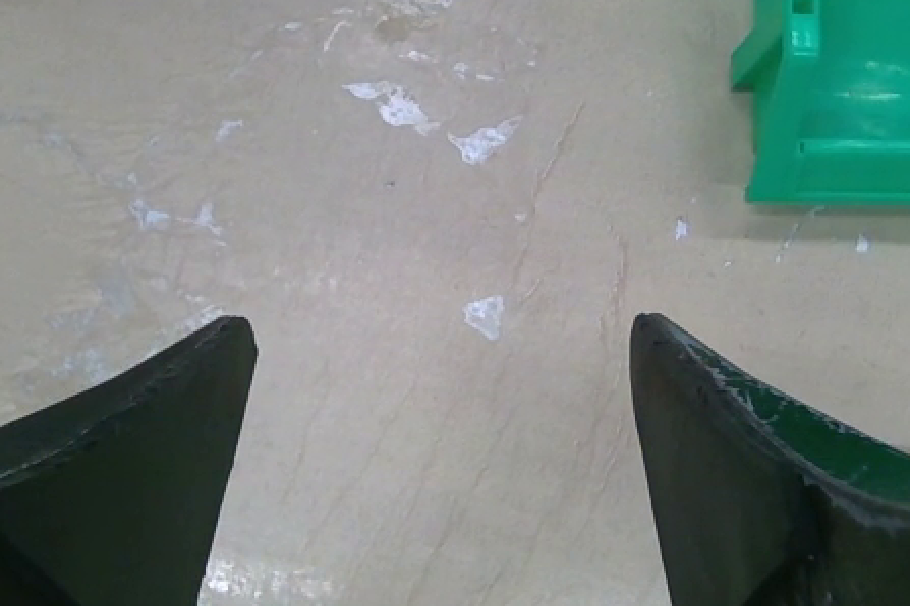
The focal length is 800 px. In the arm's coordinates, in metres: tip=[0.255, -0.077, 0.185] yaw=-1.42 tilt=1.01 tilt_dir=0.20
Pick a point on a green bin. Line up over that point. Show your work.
Green bin: at (908, 82)
Spot straight below the gripper: (487, 340)
Gap right in the image ≈ 0.171 m
Gap up in the image ≈ 0.103 m
Image right, in the arm's axes = (cos(yaw), sin(yaw)) = (cos(-1.42), sin(-1.42)) = (0.150, -0.989)
Image up, in the arm's axes = (-sin(yaw), cos(yaw)) = (0.989, 0.150)
Move = gap right × image right + gap up × image up = 0.171 × (0.150, -0.989) + 0.103 × (0.989, 0.150) = (0.128, -0.154) m
Target = tip + move = (0.255, -0.077) + (0.128, -0.154) = (0.383, -0.231) m
Distance to move = √(0.128² + (-0.154)²) = 0.200 m
Lined up before moving (within 0.02 m)? 0.200 ≥ 0.02, so no
